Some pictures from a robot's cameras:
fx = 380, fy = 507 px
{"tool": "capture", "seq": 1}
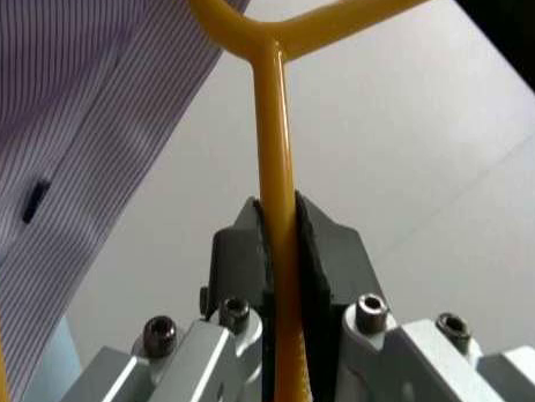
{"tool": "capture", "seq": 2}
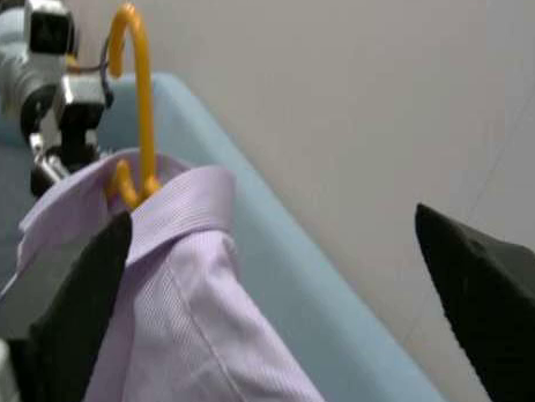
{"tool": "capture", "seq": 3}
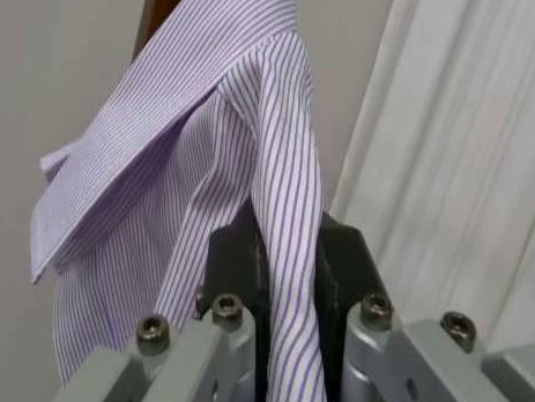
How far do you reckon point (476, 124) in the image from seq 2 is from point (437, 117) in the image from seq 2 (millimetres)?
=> About 63 mm.
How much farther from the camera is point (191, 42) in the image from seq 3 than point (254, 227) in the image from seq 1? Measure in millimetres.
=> 40 mm.
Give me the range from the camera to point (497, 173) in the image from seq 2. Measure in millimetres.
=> About 558 mm.
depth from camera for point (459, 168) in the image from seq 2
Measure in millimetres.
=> About 597 mm.
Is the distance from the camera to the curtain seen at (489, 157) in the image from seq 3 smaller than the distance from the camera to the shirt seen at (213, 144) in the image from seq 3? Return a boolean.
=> False
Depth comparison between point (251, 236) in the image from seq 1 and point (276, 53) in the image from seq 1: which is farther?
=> Point (276, 53) in the image from seq 1.
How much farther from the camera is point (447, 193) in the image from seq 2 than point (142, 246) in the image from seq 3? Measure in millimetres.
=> 431 mm.
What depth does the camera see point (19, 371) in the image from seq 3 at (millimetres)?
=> About 478 mm.
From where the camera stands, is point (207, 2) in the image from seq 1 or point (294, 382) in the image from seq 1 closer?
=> Point (294, 382) in the image from seq 1.
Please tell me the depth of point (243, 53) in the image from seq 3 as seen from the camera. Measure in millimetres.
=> About 145 mm.
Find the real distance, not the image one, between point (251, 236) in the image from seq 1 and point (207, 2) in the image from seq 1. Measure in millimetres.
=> About 70 mm.
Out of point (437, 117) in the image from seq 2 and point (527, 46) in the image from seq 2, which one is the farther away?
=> Point (437, 117) in the image from seq 2.
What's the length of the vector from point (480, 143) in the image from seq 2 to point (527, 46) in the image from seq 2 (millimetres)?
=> About 109 mm.
